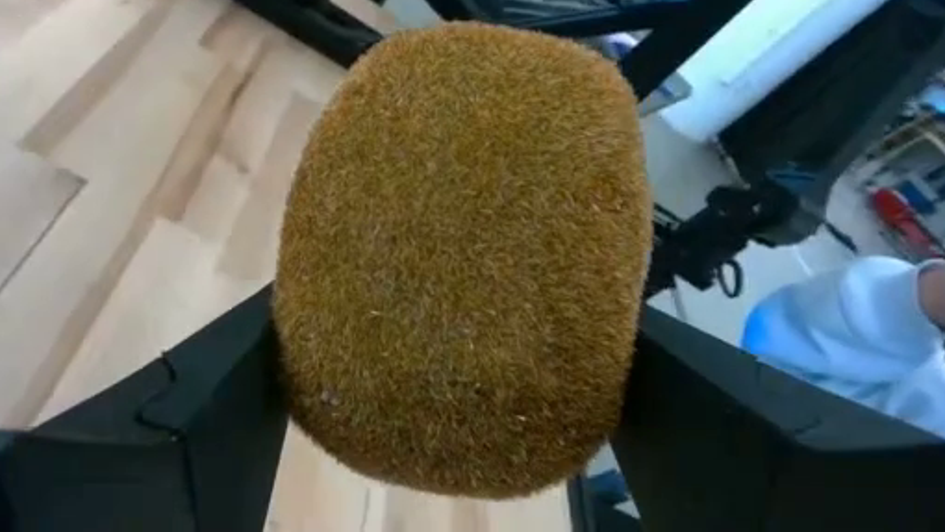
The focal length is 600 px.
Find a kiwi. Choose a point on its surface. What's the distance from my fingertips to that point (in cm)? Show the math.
Where the fingertips would meet: pixel (440, 308), depth ~ 11.0 cm
Kiwi: pixel (464, 253), depth ~ 7.5 cm
Ahead = object depth - fingertip depth = 7.5 - 11.0 = -3.5 cm
Right of the fingertips ~ 0.0 cm
Down from the fingertips ~ -1.3 cm
Straight-line distance = sqrt(ahead**2 + right**2 + down**2) = sqrt((-3.5)**2 + 0.0**2 + (-1.3)**2) = 3.7 cm
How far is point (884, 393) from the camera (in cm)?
58.5
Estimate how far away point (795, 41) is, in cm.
375.4
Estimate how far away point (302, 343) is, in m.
0.08
